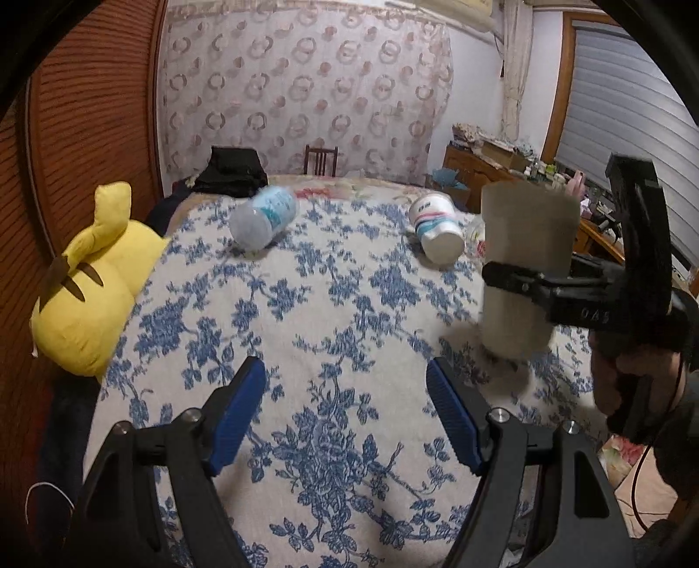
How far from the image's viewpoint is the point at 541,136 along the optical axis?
4.510 ft

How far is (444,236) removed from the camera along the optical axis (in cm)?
29.5

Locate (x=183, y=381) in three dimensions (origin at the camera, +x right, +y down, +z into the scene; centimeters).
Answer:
(-11.7, 6.5, 15.8)

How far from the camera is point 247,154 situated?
3.571 feet

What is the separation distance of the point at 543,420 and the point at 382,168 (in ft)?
7.11

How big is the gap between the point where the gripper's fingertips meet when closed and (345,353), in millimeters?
73

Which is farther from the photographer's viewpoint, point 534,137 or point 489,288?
point 534,137

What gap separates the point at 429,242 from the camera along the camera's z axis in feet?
0.99

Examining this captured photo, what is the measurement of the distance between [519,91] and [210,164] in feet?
7.41

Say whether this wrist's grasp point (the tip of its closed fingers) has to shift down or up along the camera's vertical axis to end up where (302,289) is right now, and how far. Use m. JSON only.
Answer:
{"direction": "up", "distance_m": 0.036}

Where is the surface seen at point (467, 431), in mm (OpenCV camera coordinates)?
(36, 42, 67)

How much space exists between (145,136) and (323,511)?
1270 mm

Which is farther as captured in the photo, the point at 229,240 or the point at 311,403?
the point at 229,240

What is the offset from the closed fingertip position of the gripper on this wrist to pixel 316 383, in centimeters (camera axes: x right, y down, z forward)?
(-2.2, 3.0, 4.7)

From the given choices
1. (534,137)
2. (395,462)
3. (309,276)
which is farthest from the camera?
(534,137)

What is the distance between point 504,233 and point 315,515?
0.21 metres

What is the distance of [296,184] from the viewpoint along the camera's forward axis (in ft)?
4.03

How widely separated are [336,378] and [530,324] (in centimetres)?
14.8

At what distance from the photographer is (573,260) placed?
0.571 feet

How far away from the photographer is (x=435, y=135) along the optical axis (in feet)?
6.27

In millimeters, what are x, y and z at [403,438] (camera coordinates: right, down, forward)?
(36, 96, 153)

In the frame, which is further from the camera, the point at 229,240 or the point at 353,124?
the point at 353,124

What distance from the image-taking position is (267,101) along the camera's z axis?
151.1 cm

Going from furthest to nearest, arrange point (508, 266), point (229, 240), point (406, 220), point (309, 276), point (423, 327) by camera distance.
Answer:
point (406, 220) > point (229, 240) > point (309, 276) > point (423, 327) > point (508, 266)

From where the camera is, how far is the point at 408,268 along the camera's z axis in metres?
0.31

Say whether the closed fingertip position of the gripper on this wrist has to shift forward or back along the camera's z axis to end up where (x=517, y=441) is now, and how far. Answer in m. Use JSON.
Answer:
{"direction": "back", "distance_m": 0.076}

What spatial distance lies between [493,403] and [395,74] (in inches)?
86.34
